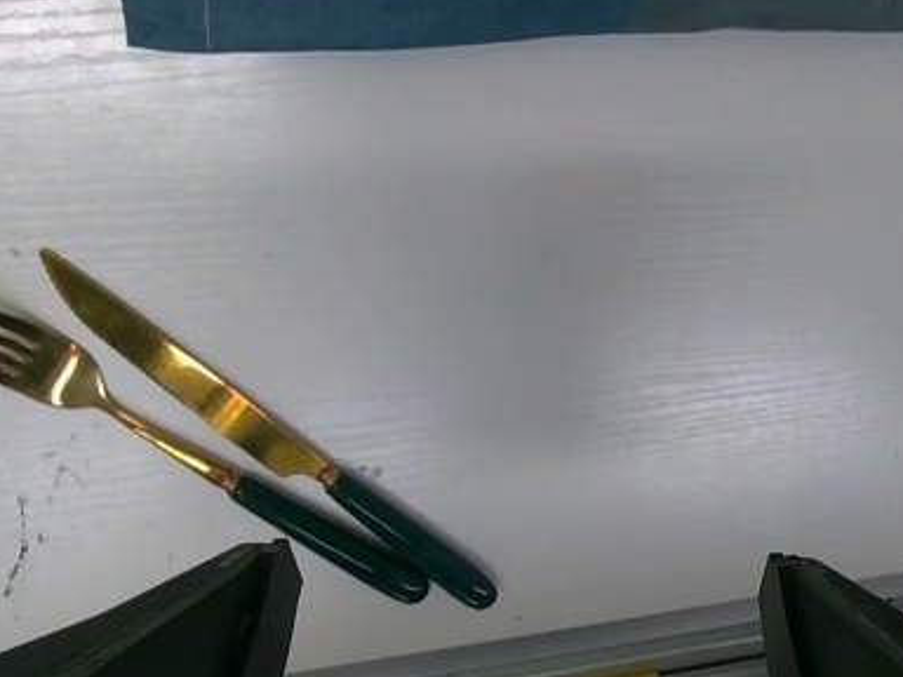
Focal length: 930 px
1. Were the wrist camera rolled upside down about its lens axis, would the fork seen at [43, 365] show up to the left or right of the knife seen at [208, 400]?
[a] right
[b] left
[a] right
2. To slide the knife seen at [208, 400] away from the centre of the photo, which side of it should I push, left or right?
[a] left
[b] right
[b] right
